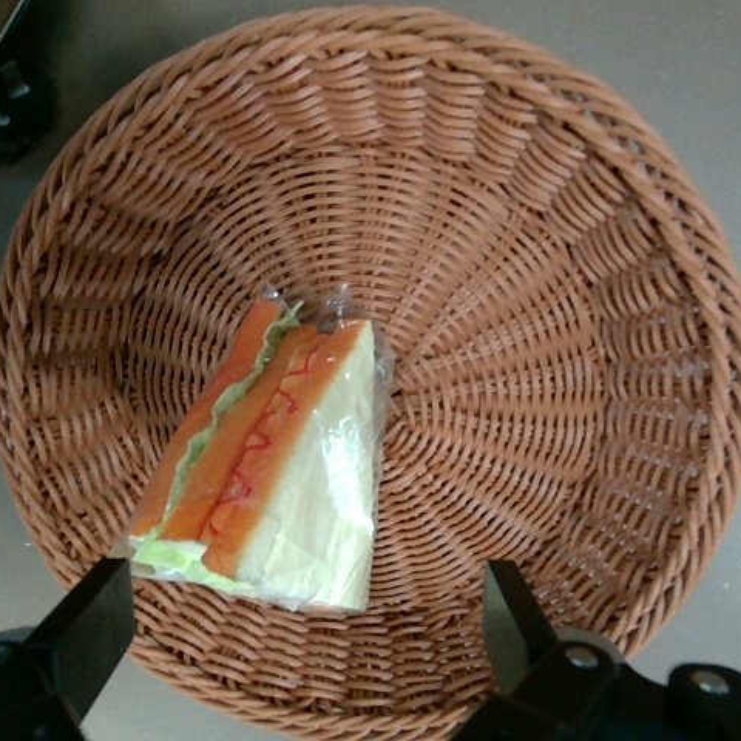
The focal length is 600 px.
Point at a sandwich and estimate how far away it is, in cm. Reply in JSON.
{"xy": [270, 463], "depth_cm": 18.1}
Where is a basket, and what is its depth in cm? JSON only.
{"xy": [584, 309], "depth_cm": 24.7}
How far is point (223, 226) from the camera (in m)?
0.255
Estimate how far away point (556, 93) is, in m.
0.192
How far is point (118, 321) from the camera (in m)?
0.266
